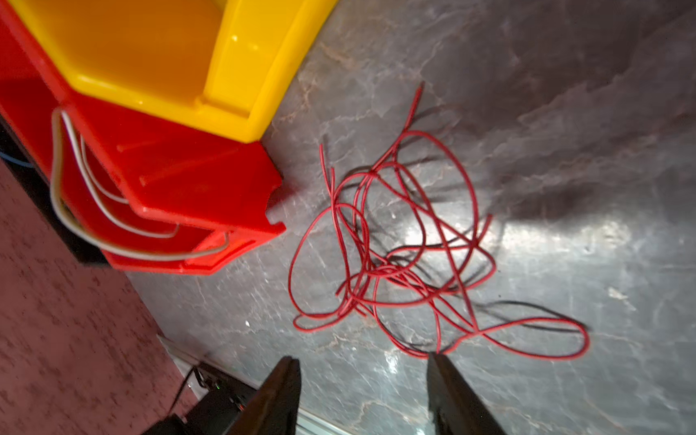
Looking at this photo, would you say the spot at 184,74 is nearer to the camera than the spot at 572,103? Reply YES or NO.
NO.
Depth estimate for the spot at 272,268, please.
Roughly 24 centimetres.
Does the spot at 360,212 sit beyond the 8 centimetres mark from the camera? Reply YES or NO.
YES.
Say the depth of the spot at 253,75.
Roughly 11 centimetres.
How far does the spot at 236,156 lie from the point of view of this shot?
Roughly 16 centimetres.
